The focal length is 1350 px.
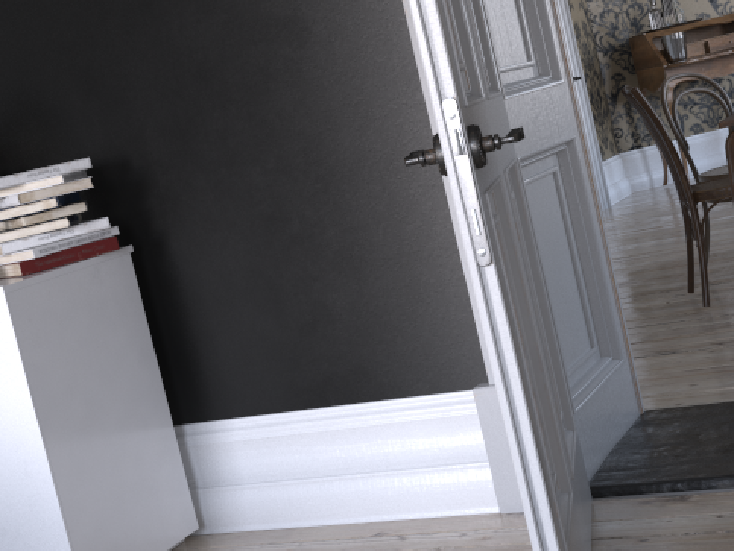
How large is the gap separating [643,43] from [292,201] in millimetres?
7197

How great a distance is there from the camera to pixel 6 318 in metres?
3.31

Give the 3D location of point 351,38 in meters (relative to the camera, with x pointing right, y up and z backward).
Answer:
(-0.04, 0.62, -3.49)

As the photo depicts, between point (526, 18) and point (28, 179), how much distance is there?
4.84 ft

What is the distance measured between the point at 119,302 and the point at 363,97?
0.89 m

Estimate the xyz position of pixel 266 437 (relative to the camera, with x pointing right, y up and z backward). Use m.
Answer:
(-0.29, -0.46, -3.82)

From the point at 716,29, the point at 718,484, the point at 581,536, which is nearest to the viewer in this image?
the point at 581,536

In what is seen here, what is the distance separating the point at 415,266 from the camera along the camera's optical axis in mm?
3549

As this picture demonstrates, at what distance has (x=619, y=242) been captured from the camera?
26.7 feet

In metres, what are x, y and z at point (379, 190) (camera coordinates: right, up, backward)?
(0.03, 0.22, -3.55)

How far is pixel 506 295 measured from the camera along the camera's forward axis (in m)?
2.44

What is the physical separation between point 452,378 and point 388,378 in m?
0.18

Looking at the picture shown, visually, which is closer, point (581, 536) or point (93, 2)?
point (581, 536)

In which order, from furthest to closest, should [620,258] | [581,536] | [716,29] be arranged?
[716,29], [620,258], [581,536]

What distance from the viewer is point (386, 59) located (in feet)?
11.4

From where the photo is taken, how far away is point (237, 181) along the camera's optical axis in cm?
372

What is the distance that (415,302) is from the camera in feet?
11.7

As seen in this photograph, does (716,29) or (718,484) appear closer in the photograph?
(718,484)

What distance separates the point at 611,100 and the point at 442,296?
756cm

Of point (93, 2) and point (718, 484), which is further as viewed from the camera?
point (93, 2)

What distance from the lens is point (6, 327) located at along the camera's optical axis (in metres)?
3.32

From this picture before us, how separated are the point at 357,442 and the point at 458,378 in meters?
0.35

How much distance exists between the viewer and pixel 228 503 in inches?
154
